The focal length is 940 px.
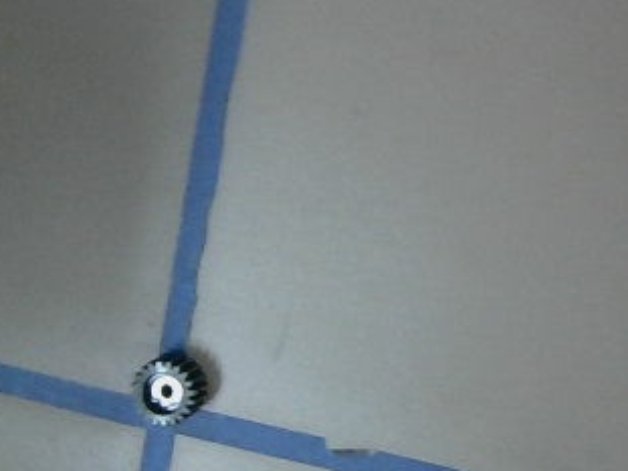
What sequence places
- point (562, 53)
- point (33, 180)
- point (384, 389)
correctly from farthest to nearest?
point (33, 180) → point (384, 389) → point (562, 53)

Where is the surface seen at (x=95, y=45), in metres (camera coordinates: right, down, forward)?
(-0.068, -0.060, 0.307)

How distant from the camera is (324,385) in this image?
0.30 meters

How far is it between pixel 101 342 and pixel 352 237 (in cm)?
9.2

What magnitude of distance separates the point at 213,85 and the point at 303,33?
0.03 meters

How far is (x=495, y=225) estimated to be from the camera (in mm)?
279

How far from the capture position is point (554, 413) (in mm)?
280

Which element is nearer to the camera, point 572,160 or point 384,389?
point 572,160

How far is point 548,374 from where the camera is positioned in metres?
0.28

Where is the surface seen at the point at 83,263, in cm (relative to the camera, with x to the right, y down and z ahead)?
(-7.4, 0.9, 31.6)

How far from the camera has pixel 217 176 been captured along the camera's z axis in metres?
0.30

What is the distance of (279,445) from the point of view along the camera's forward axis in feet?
1.00

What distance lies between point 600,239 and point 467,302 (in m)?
0.04

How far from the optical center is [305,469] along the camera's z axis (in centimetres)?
30.4

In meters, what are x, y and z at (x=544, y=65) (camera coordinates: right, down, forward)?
(0.067, -0.050, 0.270)

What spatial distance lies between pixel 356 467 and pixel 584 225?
0.346 ft

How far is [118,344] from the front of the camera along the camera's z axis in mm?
316

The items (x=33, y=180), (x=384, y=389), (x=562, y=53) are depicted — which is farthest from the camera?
(x=33, y=180)

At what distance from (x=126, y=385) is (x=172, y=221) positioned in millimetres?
57

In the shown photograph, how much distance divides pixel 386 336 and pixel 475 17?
0.10m

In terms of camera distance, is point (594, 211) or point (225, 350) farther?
point (225, 350)

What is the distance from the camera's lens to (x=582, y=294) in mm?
274

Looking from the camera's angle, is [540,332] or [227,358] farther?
[227,358]
